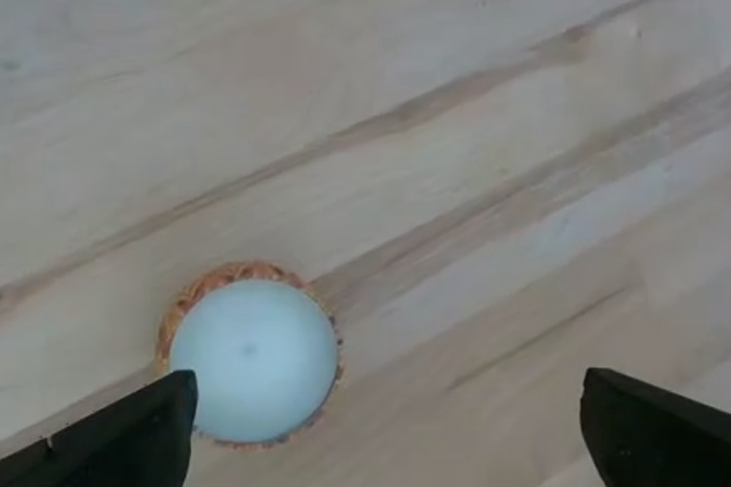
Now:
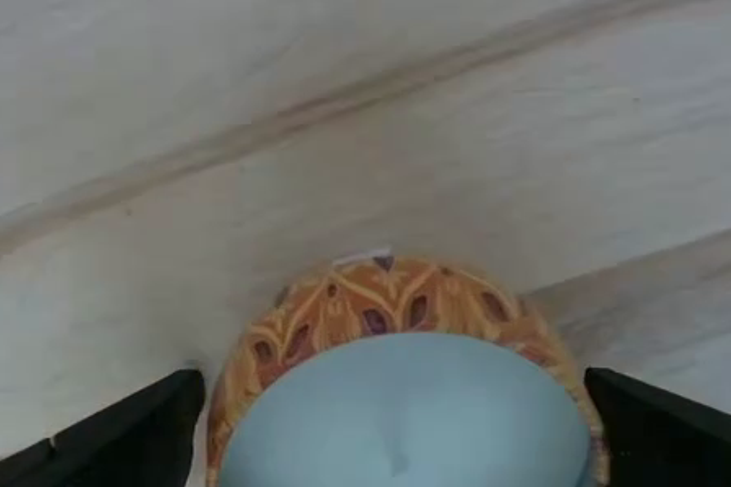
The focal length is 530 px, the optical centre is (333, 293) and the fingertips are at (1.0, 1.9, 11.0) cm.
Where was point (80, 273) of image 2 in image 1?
[67, 307]
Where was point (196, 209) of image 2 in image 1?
[128, 264]
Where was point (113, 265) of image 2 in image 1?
[85, 300]
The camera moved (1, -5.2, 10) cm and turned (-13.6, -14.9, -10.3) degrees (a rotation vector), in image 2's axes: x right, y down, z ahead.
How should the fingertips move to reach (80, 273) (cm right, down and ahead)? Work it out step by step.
Same point in image 1: (67, 307)
Lens distortion: small
Corrected for the turn = (67, 307) rotated by (13.6, 14.9, 10.3) degrees = (230, 150)
Shift in x = 230 - 80 = 150 px
Pixels from centre = 230 - 333 = -103 px
Depth = (focal length * move right - pixels from centre * move ahead) / shift = (530 * 1 - (-103) * 10) / 150 = (530 - (-1030)) / 150 = 1560 / 150 = 10.4 cm
Right of the camera = (x - centre x) * depth / focal length = (80 - 333) * 10.4 / 530 = -5.0 cm
Down from the camera = (y - centre y) * depth / focal length = (273 - 293) * 10.4 / 530 = -0.4 cm
From the fingertips = (right, down, depth) - fingertips = (-5.0, -0.4, 10.4) - (1.0, 1.9, 11.0) = (-6.0, -2.3, -0.6) cm
Between the fingers? no
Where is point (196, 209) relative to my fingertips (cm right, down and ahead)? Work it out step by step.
Same point in image 1: (128, 264)
Lens distortion: small
Corrected for the turn = (128, 264) rotated by (13.6, 14.9, 10.3) degrees = (288, 115)
Shift in y = 115 - 209 = -94 px
Pixels from centre = 115 - 293 = -178 px
Depth = (focal length * move down - pixels from centre * move ahead) / shift = (530 * (-5.2) - (-178) * 10) / (-94) = (-2756 - (-1780)) / (-94) = -976 / (-94) = 10.4 cm
Right of the camera = (x - centre x) * depth / focal length = (196 - 333) * 10.4 / 530 = -2.7 cm
Down from the camera = (y - centre y) * depth / focal length = (209 - 293) * 10.4 / 530 = -1.6 cm
From the fingertips = (right, down, depth) - fingertips = (-2.7, -1.6, 10.4) - (1.0, 1.9, 11.0) = (-3.7, -3.5, -0.6) cm
Between the fingers? no
